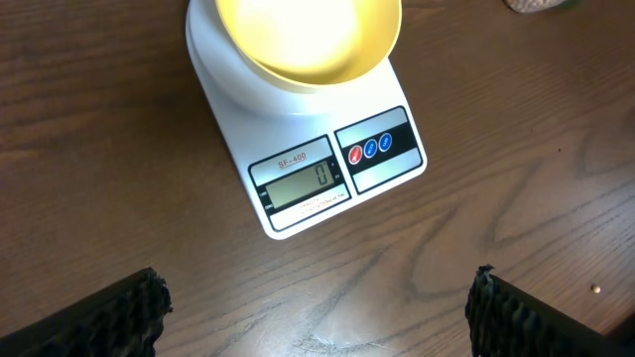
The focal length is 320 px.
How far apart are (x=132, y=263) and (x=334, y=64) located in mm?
207

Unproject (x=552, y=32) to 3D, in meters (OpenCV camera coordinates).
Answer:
(0.256, -0.162, 0.353)

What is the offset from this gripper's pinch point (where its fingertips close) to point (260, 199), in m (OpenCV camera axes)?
(-0.044, -0.018, 0.145)

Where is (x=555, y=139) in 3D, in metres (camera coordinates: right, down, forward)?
(0.248, -0.042, 0.338)

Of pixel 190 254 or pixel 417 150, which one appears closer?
pixel 190 254

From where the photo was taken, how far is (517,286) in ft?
1.008

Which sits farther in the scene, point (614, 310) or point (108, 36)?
point (614, 310)

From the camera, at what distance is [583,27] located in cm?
36.5

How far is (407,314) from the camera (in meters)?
0.278

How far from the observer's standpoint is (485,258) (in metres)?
0.302

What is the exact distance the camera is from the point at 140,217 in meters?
0.237

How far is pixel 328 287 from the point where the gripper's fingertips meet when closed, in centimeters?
17.8

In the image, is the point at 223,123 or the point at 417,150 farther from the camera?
the point at 417,150

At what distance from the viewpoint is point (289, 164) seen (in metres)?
0.246

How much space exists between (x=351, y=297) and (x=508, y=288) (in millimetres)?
200

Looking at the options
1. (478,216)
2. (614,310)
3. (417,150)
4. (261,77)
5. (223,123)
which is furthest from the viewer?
(614,310)

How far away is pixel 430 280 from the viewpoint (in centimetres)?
28.7

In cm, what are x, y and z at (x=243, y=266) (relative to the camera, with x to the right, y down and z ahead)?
(-6.0, 6.8, 25.1)

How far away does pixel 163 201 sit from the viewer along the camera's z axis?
0.242m

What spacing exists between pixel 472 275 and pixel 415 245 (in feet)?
0.214

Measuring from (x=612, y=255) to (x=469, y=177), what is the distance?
7.47 inches

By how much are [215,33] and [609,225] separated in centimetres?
42.8

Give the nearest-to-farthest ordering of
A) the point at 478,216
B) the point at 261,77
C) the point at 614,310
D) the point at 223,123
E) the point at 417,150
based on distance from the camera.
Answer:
the point at 261,77 → the point at 223,123 → the point at 417,150 → the point at 478,216 → the point at 614,310

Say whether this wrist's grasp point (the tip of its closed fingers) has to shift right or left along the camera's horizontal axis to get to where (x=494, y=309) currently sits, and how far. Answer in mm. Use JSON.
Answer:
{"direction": "right", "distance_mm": 48}

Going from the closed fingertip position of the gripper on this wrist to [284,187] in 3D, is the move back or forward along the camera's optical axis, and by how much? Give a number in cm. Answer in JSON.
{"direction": "forward", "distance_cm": 15.0}

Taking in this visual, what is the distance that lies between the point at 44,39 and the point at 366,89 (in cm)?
24.5

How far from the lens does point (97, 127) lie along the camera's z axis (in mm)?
237
